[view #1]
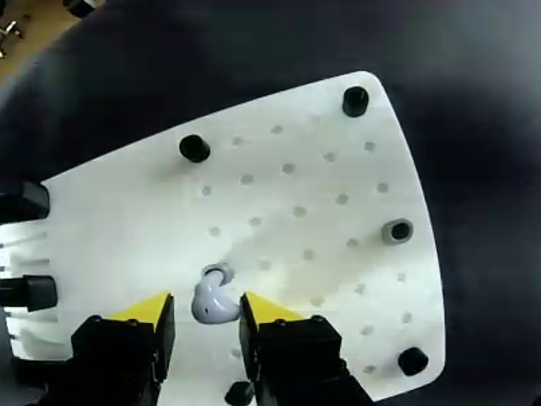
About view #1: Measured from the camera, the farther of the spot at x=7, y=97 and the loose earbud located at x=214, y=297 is the spot at x=7, y=97.
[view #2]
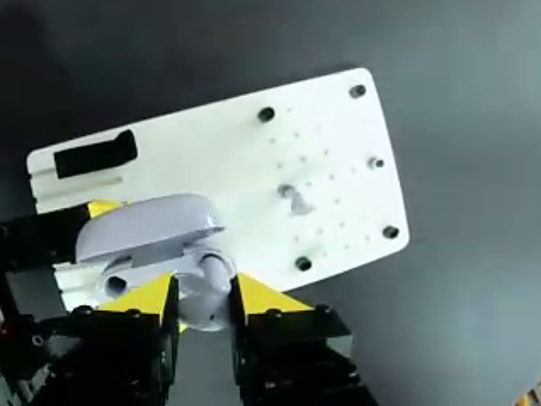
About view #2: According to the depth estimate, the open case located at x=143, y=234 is 10.0 centimetres from the camera.
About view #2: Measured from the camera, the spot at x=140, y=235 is 9.9 centimetres away.
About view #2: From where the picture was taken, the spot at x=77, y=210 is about 12.0 centimetres away.
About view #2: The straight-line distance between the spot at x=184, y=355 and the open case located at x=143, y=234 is 22.8 centimetres.
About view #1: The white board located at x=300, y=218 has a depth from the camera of 12.7 centimetres.
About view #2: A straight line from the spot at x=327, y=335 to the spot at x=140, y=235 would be 5.8 centimetres long.
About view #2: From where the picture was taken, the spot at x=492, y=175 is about 32.7 centimetres away.
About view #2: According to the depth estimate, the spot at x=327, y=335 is 8.5 centimetres from the camera.
